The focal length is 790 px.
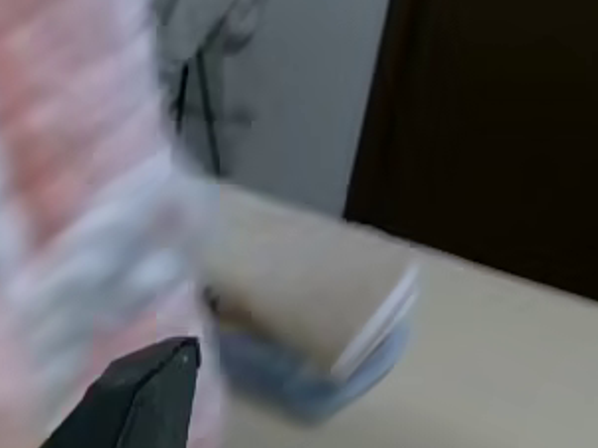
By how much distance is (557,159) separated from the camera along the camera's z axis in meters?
1.709

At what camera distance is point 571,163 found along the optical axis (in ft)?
5.580

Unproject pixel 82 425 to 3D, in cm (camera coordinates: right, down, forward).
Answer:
(-2.5, 2.4, 9.2)

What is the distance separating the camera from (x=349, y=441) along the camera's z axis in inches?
16.88

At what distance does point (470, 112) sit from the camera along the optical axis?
1.738m

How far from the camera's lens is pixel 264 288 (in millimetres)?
445

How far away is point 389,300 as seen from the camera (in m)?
0.453

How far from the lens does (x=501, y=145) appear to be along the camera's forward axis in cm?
173.8

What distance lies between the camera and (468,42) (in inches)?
66.78

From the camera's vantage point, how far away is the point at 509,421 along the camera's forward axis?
48.1 centimetres
